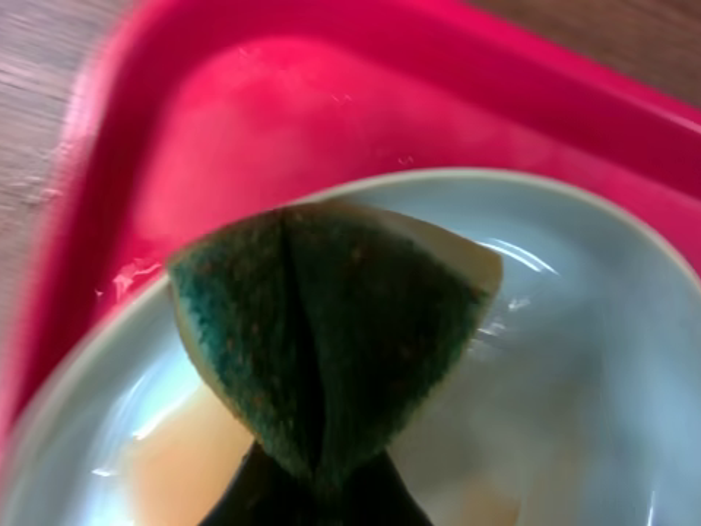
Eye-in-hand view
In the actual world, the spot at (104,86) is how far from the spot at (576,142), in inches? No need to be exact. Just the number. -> 5
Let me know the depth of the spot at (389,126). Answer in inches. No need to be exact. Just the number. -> 5
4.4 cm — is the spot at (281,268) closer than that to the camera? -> no
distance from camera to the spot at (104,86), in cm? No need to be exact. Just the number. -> 10
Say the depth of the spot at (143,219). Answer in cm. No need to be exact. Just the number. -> 12
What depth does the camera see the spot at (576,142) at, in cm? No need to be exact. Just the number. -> 13
